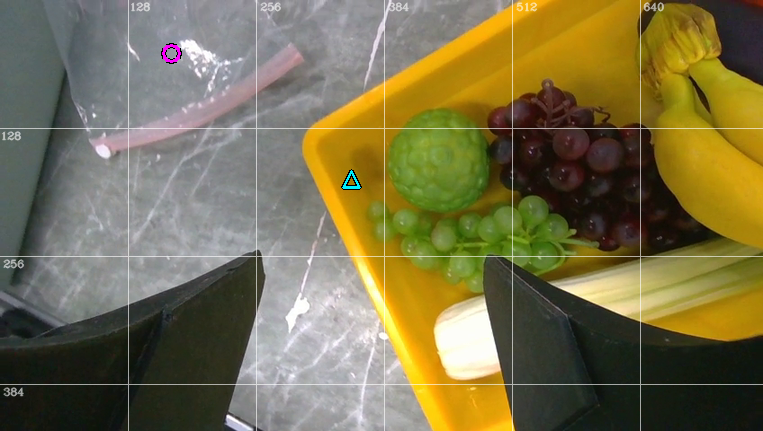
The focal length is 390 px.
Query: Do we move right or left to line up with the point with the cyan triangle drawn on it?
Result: Left.
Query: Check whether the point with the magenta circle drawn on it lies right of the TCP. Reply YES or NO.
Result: NO.
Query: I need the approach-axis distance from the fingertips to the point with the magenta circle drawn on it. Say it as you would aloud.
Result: Two hundred ninety millimetres.
